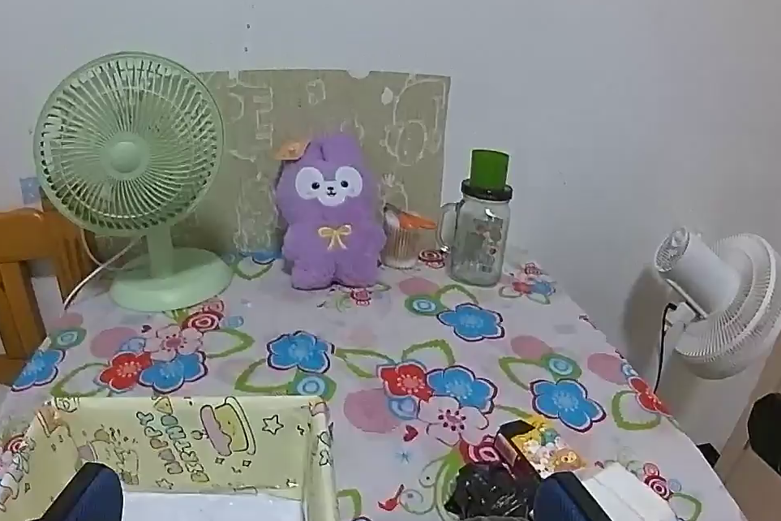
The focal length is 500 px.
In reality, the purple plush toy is twelve centimetres wide.
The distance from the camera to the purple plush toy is sixty-five centimetres.
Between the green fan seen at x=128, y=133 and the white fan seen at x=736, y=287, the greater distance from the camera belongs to the white fan.
